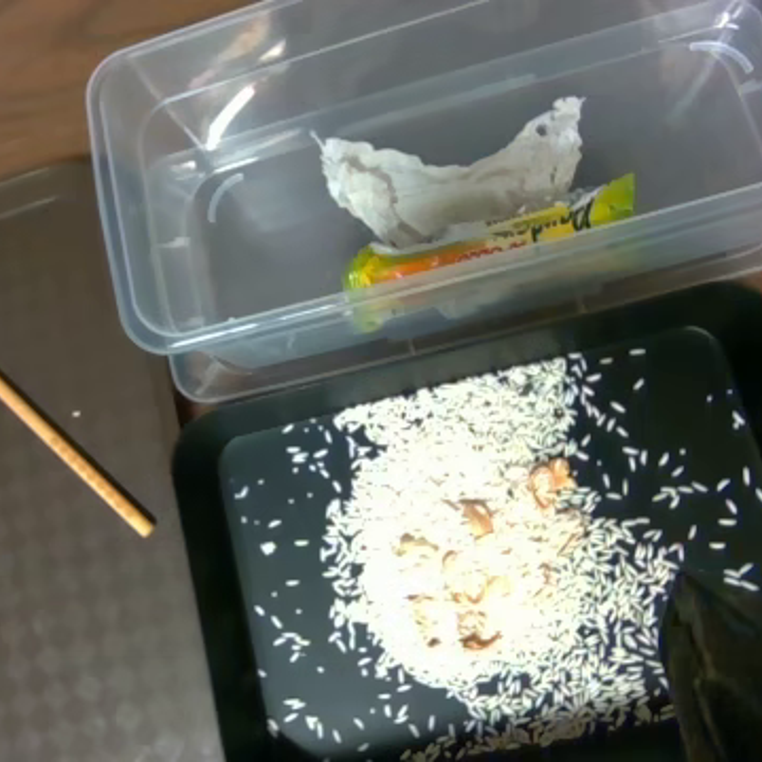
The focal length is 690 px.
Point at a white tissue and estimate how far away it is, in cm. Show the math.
Position in the image: (407, 197)
Opposite edges: (334, 198), (578, 156)
Span in the image = sqrt((578 - 334)^2 + (198 - 156)^2) = 248 px
Physical span: about 11.7 cm
Depth = focal length * physical span / span in the image = 690 * 11.7 / 248 = 32.6 cm
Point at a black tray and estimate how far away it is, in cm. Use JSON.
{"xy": [722, 320], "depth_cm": 31.3}
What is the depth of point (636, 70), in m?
0.352
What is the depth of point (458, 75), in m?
0.363
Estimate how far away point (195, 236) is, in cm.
36.6
